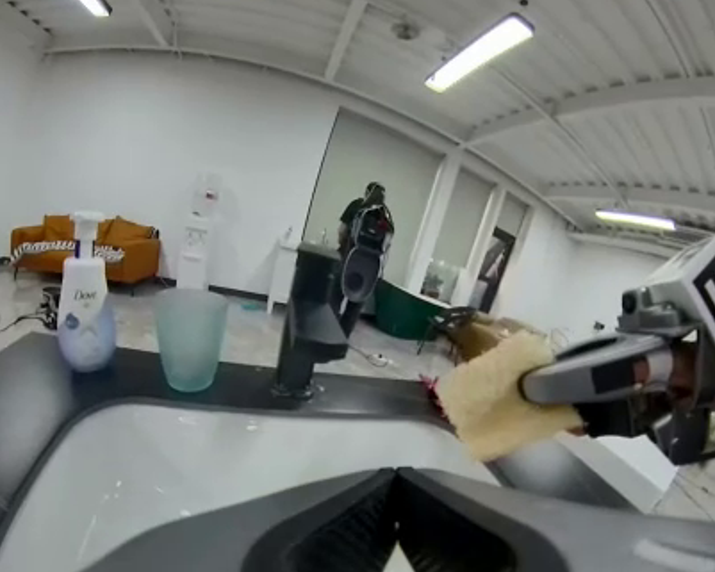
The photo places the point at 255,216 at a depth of 3.20 m.
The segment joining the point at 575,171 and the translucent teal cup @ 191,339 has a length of 4.58 m.
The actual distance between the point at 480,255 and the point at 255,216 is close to 3.34 m.
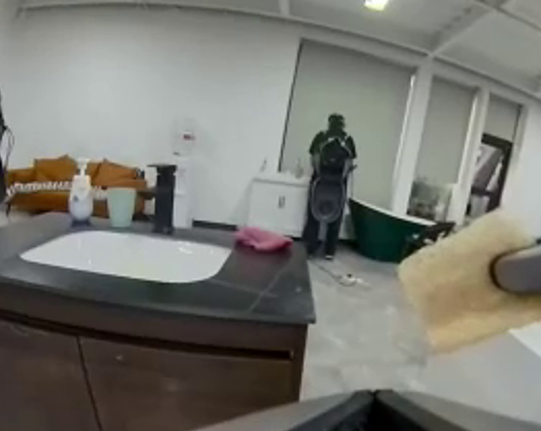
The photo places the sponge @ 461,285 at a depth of 0.16 m.
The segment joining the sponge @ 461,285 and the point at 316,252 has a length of 3.36 m.
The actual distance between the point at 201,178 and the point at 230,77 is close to 1.31 m.
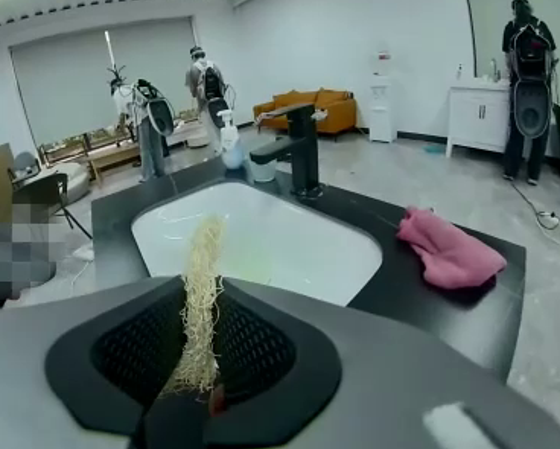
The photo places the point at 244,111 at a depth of 4.51 m.
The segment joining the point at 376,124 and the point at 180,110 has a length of 3.44 m.
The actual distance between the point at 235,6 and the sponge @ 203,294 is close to 5.66 m.
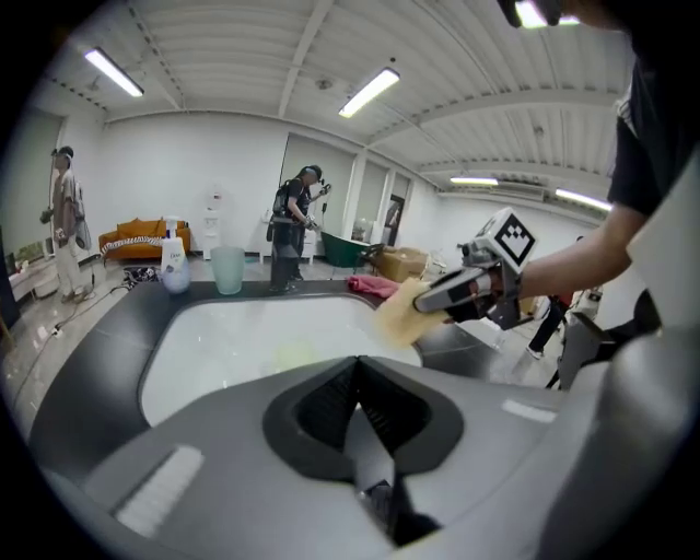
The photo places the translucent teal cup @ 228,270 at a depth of 0.32 m.
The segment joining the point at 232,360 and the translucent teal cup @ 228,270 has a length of 0.21 m.
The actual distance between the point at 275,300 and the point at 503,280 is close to 0.44 m.
